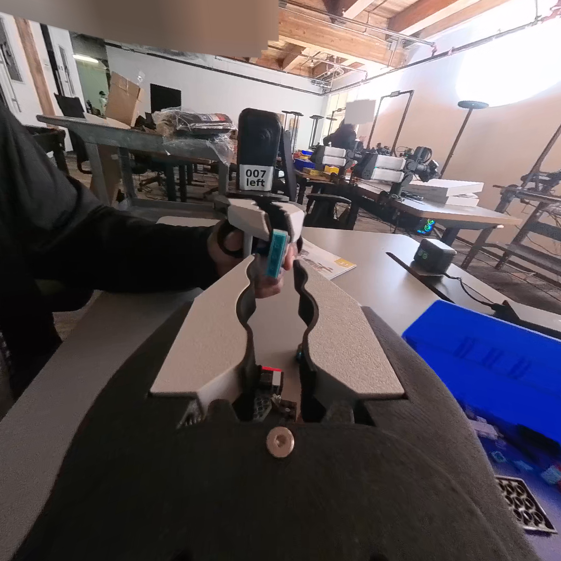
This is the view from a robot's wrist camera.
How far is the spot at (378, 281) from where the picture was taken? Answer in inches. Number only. 19.0
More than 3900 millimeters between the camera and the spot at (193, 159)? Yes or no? No
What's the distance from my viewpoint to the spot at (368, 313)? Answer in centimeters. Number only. 9.3
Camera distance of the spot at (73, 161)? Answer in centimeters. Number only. 363.0
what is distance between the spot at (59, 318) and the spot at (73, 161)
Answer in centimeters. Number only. 469.3
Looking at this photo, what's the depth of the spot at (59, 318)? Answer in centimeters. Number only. 39.7
